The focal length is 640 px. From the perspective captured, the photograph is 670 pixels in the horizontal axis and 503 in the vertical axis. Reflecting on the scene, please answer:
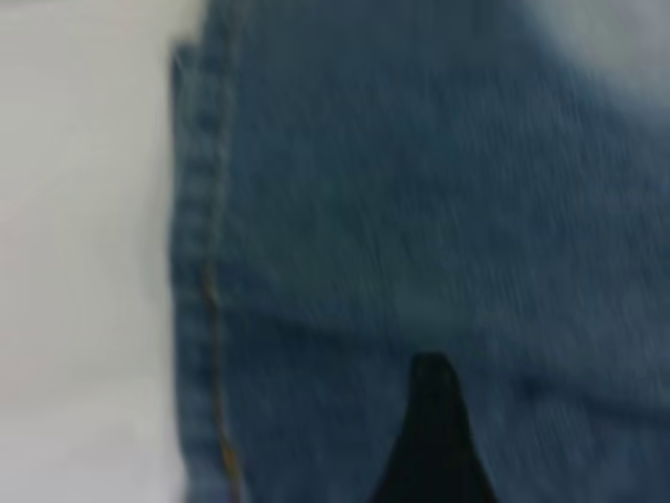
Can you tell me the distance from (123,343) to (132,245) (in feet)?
0.118

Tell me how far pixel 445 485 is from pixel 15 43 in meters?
0.257

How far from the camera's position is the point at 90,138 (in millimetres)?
249

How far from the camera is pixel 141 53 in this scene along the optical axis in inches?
10.21

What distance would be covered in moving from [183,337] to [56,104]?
0.108 m

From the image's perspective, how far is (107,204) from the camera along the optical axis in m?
0.241

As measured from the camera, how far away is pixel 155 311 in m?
0.230

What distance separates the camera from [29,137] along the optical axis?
0.813 ft

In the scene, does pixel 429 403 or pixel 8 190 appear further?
pixel 8 190

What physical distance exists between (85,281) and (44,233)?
0.025 metres

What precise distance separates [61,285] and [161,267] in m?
0.036

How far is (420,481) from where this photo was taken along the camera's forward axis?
8.3 cm

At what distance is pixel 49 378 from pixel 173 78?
4.79 inches

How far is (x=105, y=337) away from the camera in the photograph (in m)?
0.227

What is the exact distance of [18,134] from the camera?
24.8cm

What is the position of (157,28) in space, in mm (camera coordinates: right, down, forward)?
(-74, -94, 261)

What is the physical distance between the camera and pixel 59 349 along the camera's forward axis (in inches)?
8.87

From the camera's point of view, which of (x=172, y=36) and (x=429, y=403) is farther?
(x=172, y=36)

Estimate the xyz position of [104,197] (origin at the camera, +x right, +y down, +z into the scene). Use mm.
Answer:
(-89, -24, 242)

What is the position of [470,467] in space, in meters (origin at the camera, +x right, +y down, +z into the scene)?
(0.017, 0.028, 0.087)
